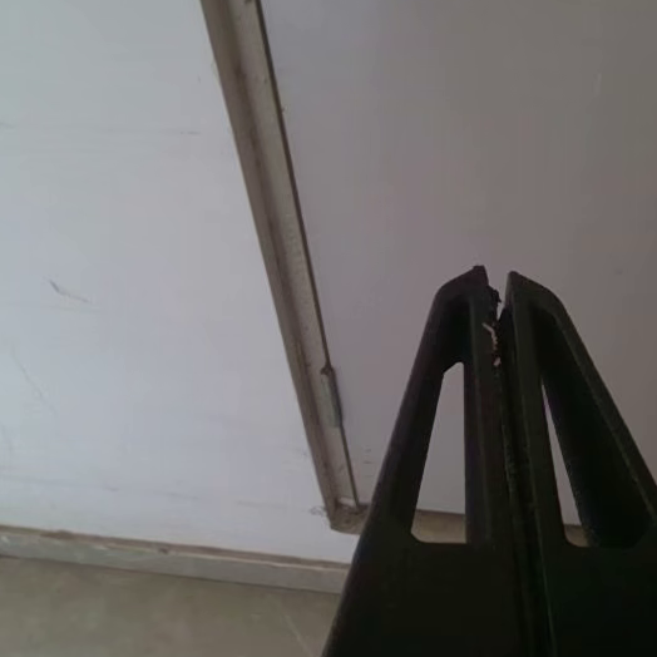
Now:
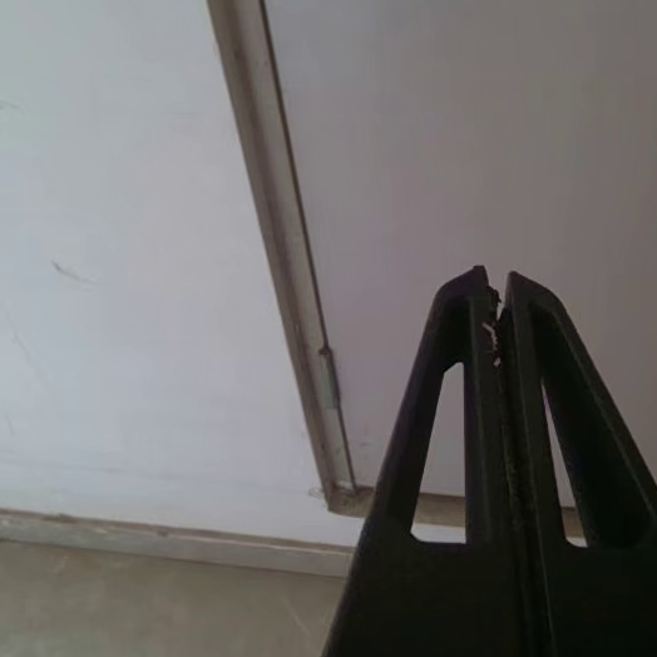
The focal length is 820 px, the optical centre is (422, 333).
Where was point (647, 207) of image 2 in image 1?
[656, 226]
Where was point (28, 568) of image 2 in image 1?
[27, 585]
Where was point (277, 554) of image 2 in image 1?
[279, 571]
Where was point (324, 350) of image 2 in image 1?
[325, 369]
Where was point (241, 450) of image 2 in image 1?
[242, 468]
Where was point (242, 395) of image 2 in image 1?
[243, 413]
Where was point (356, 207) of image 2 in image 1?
[358, 225]
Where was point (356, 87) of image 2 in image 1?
[358, 105]
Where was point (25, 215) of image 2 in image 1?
[21, 234]
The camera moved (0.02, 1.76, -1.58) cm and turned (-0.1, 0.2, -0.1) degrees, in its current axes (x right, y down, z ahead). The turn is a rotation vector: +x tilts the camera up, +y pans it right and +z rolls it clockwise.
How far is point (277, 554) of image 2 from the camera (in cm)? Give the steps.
Match in image 1: (279, 571)
Lens distortion: small
With the camera's turn undone = (279, 571) rotated by (0.1, -0.2, 0.1) degrees = (276, 569)
Disparity in y = 569 - 554 = 15 px
Pixels from centre = 569 - 333 = 236 px
Depth = (focal length * move down - pixels from centre * move ahead) / disparity = (820 * 1.76 - 236 * (-1.58)) / 15 = (1443.2 - (-372.88)) / 15 = 1816.08 / 15 = 121.1 cm
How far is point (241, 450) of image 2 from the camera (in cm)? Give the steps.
Match in image 1: (242, 468)
Lens distortion: small
With the camera's turn undone = (242, 468) rotated by (0.1, -0.2, 0.1) degrees = (239, 466)
Disparity in y = 466 - 450 = 16 px
Pixels from centre = 466 - 333 = 133 px
Depth = (focal length * move down - pixels from centre * move ahead) / disparity = (820 * 1.76 - 133 * (-1.58)) / 16 = (1443.2 - (-210.14)) / 16 = 1653.34 / 16 = 103.3 cm
